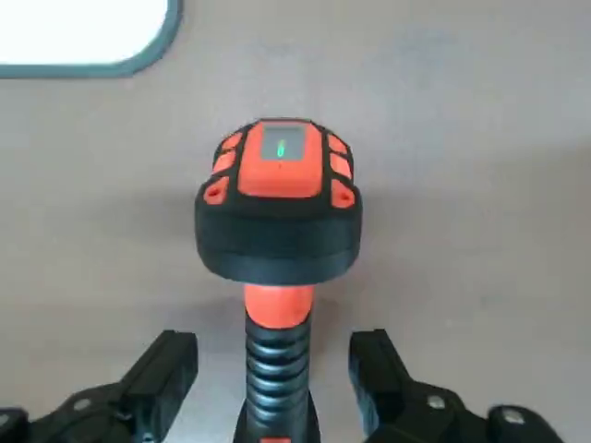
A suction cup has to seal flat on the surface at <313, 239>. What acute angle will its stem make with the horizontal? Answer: 77 deg
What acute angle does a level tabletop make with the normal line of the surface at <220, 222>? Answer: 71 deg
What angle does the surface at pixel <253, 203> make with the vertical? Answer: 35 deg
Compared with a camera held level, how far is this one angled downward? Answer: 80 deg
